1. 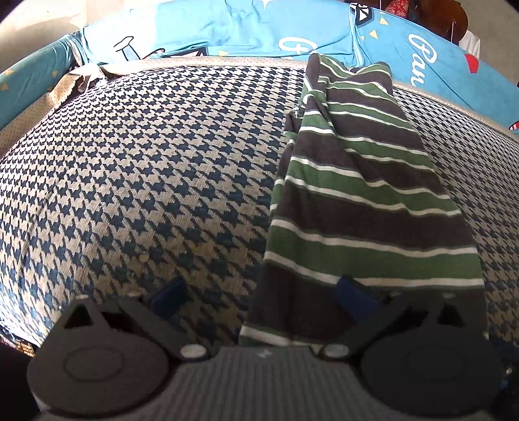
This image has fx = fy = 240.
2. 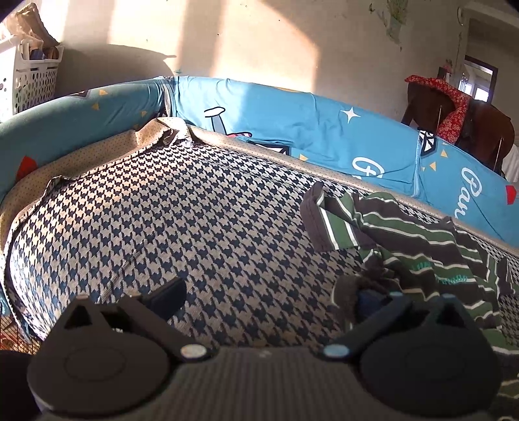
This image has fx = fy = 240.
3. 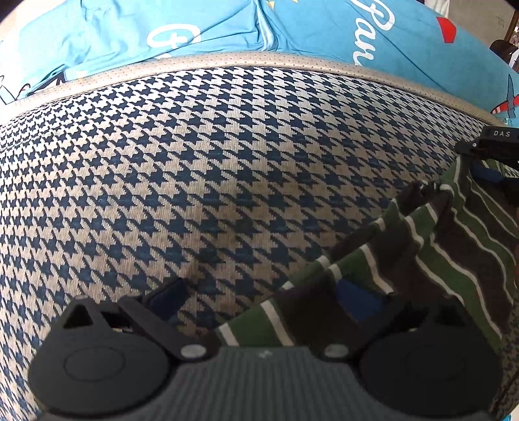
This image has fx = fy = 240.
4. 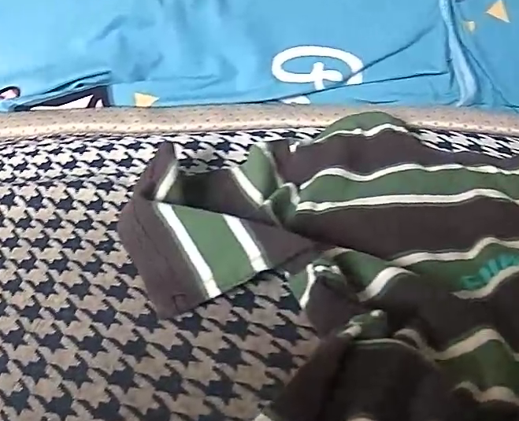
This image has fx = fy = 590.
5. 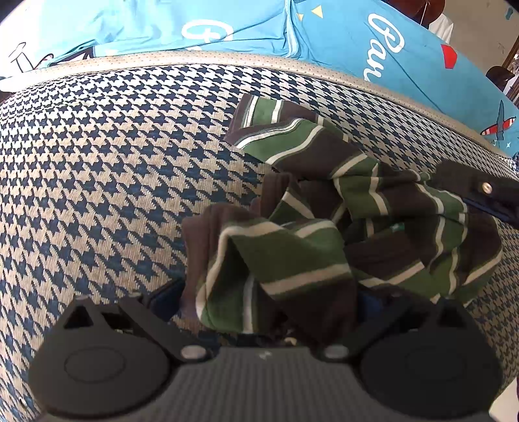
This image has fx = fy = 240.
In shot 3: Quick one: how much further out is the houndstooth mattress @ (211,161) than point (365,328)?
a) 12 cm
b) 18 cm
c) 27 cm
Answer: a
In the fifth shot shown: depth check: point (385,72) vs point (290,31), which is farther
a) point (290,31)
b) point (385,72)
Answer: b
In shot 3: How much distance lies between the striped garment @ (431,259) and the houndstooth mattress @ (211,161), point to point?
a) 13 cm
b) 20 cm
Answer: b
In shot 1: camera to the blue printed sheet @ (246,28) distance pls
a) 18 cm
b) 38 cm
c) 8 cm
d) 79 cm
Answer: b
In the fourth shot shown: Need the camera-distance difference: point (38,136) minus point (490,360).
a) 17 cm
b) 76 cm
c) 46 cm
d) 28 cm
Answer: d
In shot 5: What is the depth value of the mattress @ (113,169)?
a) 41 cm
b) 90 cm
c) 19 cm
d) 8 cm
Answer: c
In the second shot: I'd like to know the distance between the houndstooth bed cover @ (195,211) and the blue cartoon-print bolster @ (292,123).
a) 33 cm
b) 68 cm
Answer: a
